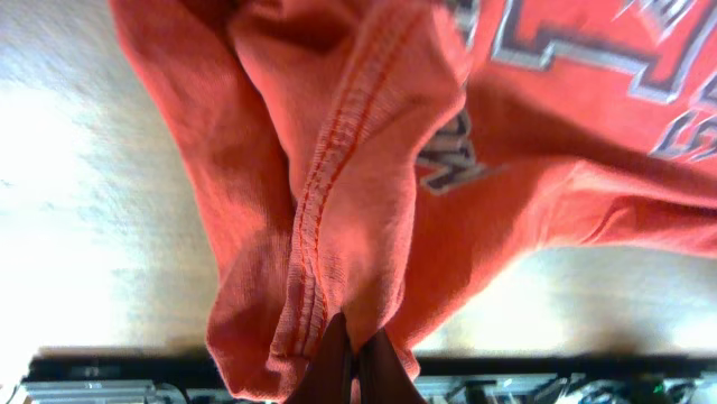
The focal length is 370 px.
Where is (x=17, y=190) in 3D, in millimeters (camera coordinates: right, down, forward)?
(-176, -7, 185)

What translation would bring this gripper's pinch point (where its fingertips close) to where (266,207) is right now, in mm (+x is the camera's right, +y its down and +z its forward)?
(-44, -32, 79)

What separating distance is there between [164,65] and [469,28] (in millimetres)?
125

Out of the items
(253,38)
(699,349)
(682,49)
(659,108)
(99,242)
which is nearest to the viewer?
(253,38)

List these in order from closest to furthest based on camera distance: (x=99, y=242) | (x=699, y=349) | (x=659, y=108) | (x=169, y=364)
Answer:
(x=659, y=108)
(x=99, y=242)
(x=169, y=364)
(x=699, y=349)

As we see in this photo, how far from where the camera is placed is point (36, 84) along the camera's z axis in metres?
0.149

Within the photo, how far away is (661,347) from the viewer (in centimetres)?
46.9

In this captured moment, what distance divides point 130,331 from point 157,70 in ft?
0.796

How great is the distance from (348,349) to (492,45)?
14.6cm

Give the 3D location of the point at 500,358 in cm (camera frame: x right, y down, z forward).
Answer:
(16.7, 18.4, 42.9)

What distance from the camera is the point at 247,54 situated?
14.2 cm

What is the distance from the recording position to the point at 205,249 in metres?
0.233

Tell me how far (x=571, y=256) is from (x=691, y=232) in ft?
0.272

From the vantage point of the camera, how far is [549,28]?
158 mm

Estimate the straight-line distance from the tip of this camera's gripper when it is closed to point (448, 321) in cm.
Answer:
27.4

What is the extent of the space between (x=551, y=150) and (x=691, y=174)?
10.5 centimetres

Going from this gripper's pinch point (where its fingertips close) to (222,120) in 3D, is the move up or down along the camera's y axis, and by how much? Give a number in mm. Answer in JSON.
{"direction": "up", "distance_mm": 69}

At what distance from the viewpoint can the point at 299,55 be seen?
0.141 metres

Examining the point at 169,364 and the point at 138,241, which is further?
the point at 169,364

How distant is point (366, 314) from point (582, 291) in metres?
0.320

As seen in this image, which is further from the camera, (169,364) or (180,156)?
(169,364)

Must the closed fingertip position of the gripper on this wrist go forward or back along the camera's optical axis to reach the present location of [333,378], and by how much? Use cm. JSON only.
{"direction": "back", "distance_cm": 3.3}

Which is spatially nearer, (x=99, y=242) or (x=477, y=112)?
(x=477, y=112)

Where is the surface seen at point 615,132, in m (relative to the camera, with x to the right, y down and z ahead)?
(0.146, -0.040, 0.206)

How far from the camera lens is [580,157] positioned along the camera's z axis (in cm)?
21.4

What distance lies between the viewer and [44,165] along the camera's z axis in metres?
0.176

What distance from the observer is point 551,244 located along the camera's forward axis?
0.261 metres
